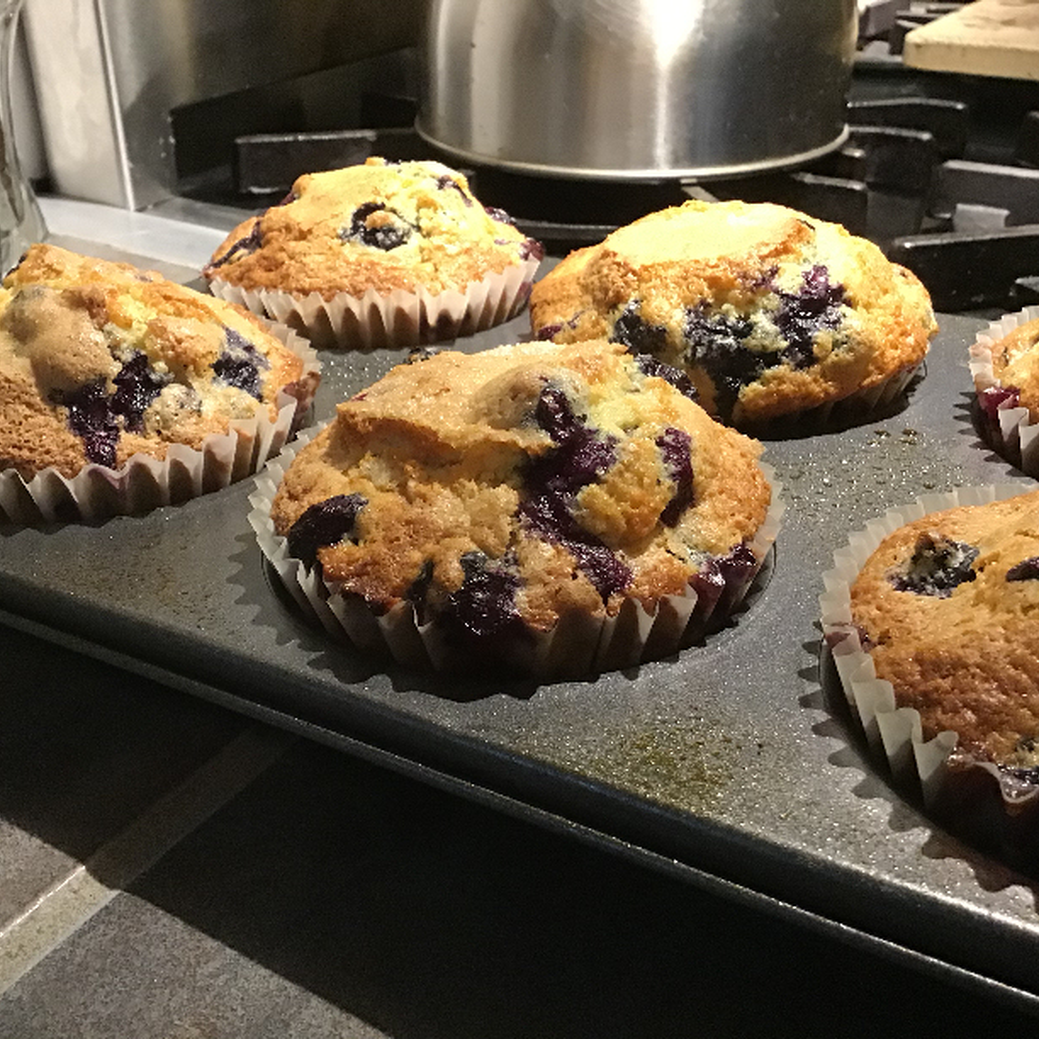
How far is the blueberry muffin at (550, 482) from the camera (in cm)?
18.2
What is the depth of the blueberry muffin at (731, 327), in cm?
22.8
